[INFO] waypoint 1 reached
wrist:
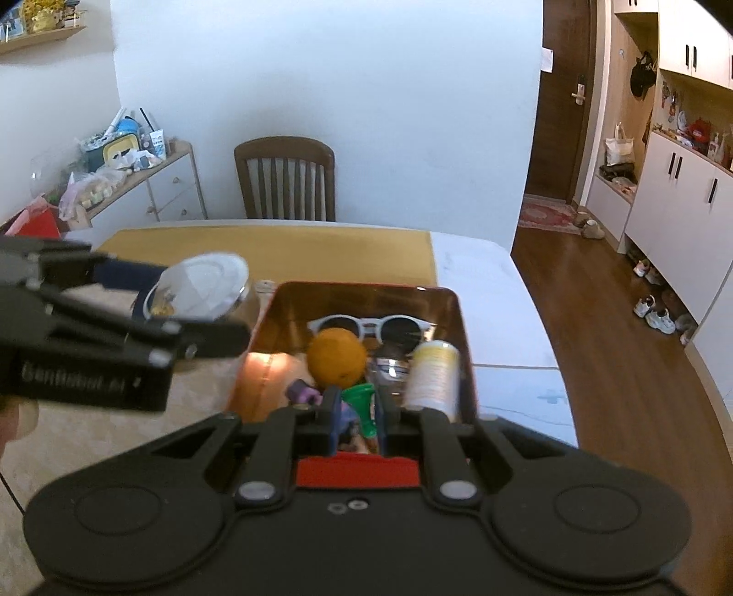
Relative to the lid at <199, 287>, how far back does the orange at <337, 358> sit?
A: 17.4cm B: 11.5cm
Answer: B
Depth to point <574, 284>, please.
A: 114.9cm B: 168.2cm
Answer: B
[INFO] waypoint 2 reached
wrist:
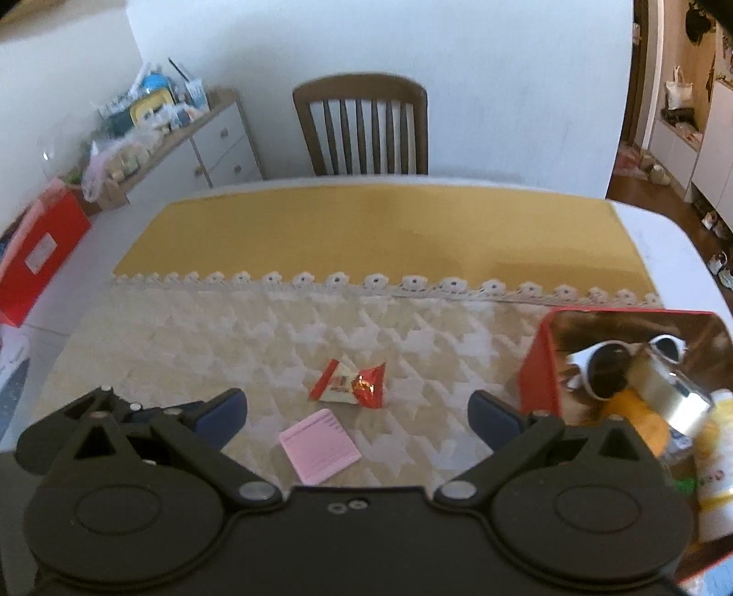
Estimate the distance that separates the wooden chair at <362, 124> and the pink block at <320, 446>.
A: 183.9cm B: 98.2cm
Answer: B
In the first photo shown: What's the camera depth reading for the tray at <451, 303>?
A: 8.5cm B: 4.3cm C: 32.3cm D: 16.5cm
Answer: C
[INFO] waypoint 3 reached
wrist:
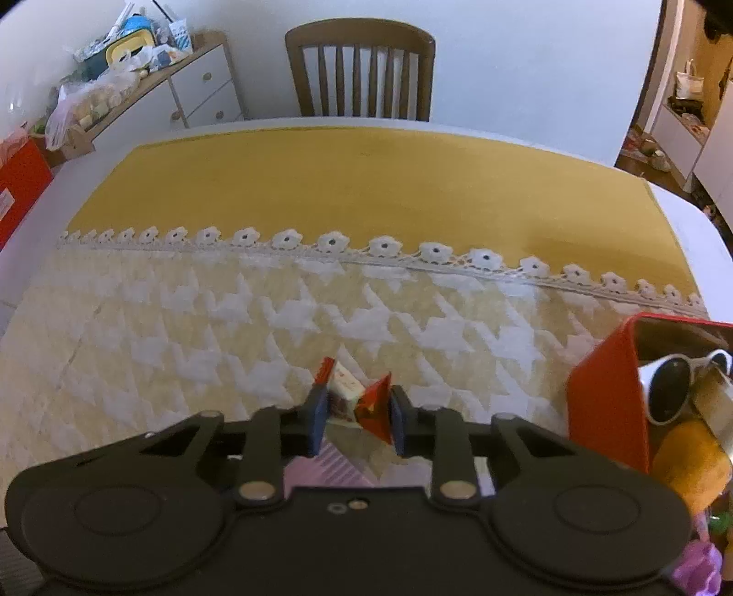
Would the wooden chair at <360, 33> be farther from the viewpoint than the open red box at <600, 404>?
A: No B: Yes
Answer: B
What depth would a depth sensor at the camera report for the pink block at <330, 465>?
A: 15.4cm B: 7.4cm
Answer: A
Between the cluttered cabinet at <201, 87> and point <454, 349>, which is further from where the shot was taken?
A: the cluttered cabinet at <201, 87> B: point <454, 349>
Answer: A
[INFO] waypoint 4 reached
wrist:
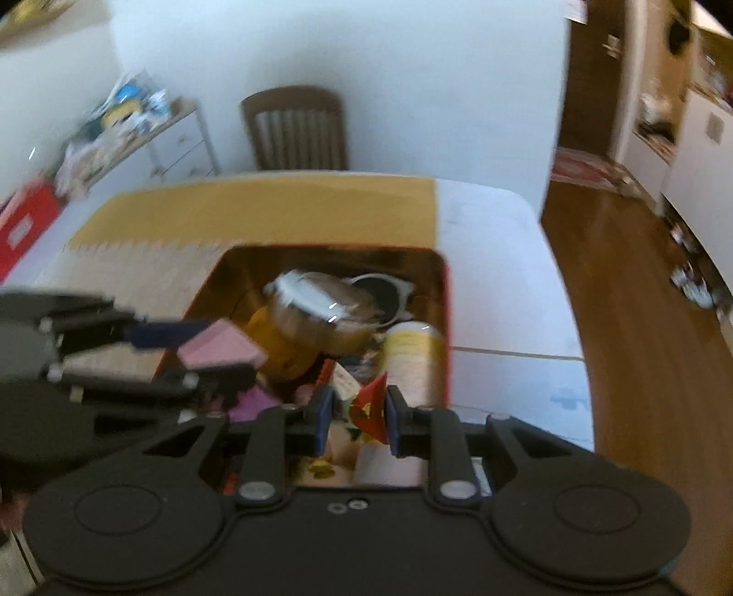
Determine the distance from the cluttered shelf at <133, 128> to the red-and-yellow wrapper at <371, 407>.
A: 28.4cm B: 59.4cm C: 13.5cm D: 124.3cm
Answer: D
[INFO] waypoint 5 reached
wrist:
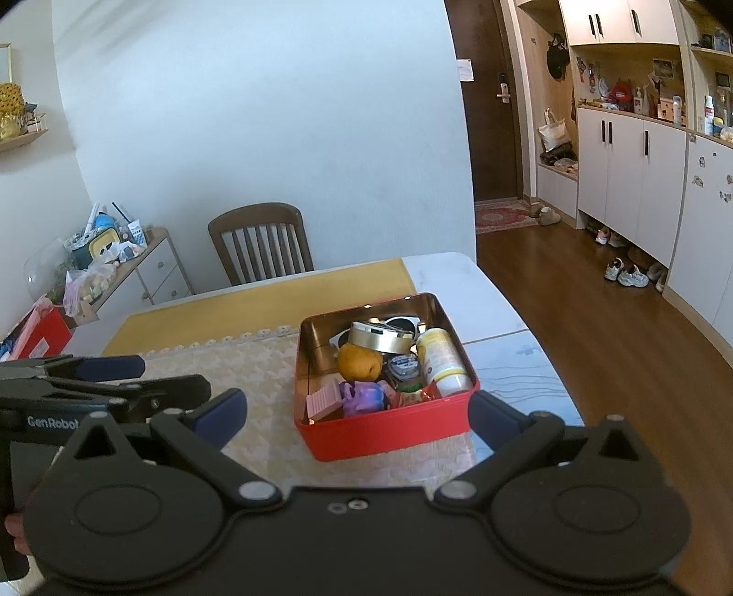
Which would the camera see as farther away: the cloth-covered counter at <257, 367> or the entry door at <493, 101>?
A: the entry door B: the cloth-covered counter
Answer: A
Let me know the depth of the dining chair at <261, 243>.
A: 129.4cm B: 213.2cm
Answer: A
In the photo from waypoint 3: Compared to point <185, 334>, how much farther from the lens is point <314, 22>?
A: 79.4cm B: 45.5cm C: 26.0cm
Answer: B
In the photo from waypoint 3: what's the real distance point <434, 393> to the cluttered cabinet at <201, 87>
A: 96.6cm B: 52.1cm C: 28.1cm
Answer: A
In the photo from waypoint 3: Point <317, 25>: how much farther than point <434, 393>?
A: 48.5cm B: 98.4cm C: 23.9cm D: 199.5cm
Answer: A
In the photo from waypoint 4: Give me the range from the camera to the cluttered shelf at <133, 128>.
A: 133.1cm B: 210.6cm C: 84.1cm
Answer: C
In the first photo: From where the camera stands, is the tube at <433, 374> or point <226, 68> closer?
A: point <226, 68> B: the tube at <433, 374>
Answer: B
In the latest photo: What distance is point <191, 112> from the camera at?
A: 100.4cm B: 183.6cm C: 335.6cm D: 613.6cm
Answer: A
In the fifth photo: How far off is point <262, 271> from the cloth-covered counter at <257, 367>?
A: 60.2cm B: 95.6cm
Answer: B
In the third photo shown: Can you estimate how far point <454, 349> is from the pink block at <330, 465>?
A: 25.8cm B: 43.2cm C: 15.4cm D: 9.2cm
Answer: D
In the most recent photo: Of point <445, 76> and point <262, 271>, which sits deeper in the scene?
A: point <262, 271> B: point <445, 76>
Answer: A
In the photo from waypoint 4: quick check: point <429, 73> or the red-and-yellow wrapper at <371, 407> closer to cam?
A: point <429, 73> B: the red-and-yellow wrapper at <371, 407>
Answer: B
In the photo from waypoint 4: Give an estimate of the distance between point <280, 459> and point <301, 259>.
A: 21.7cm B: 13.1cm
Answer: A
